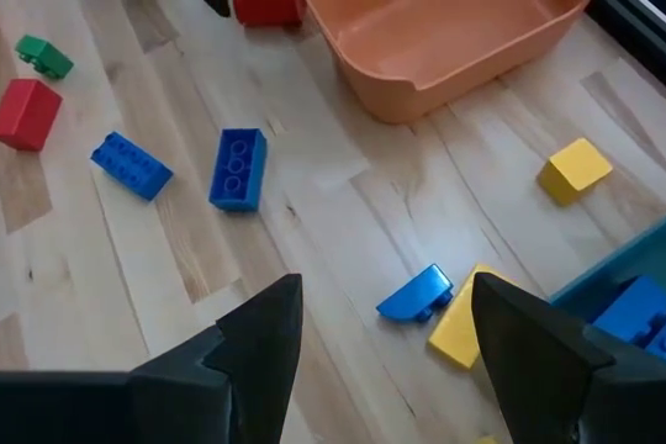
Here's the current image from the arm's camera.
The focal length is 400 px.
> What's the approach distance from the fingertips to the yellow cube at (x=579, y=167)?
16.7 cm forward.
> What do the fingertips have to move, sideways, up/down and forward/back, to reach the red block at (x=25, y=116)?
Should be 30.6 cm left, 2.1 cm up and 27.7 cm forward.
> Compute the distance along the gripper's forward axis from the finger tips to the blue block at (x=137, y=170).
23.1 cm along the approach axis.
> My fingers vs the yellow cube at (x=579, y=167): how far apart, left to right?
It's 14.5 cm right.
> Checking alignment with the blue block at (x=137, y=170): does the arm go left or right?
My answer: left.
